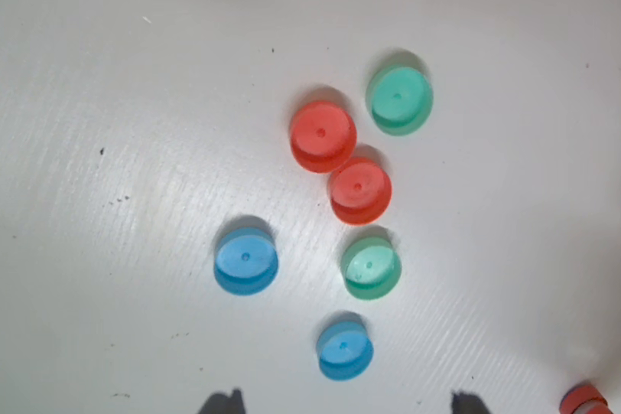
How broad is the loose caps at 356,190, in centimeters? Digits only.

3

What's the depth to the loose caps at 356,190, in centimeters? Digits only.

21

